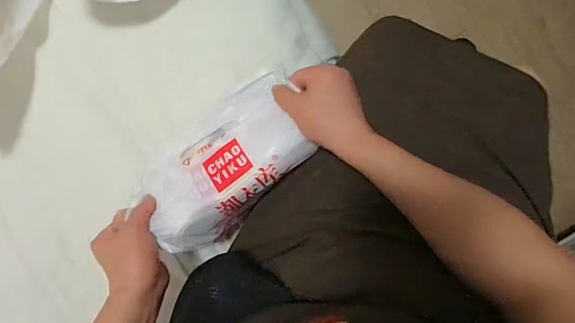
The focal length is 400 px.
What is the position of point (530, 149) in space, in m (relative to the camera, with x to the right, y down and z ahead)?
(0.281, -0.014, 0.446)

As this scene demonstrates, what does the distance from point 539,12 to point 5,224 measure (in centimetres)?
110.3

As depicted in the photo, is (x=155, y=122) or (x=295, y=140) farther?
(x=155, y=122)

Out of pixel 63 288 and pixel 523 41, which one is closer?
pixel 63 288

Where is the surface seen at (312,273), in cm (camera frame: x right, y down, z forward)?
(2.4, 10.2, 36.7)

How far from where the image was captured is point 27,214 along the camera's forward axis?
0.50 metres

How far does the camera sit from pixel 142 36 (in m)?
0.48

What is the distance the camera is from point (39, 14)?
472mm

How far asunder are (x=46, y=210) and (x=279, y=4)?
14.75 inches

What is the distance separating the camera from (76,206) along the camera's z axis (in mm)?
505

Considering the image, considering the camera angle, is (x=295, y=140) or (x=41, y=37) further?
(x=41, y=37)

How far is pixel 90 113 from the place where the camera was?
0.50 m

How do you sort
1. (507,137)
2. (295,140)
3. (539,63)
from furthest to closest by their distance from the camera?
(539,63) → (507,137) → (295,140)

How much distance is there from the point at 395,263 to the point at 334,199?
9.3 cm

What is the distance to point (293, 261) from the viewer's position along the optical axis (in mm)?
387

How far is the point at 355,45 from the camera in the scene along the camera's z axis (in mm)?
486

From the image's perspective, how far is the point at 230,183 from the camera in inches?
15.83

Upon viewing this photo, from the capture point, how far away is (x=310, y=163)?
0.44 meters

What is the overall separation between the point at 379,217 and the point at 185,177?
202mm

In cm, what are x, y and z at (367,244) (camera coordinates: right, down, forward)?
(7.6, 7.7, 37.2)

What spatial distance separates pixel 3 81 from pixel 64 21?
0.10 meters

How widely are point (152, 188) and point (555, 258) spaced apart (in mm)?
393

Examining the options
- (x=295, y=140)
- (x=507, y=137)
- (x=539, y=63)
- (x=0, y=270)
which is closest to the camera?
(x=295, y=140)
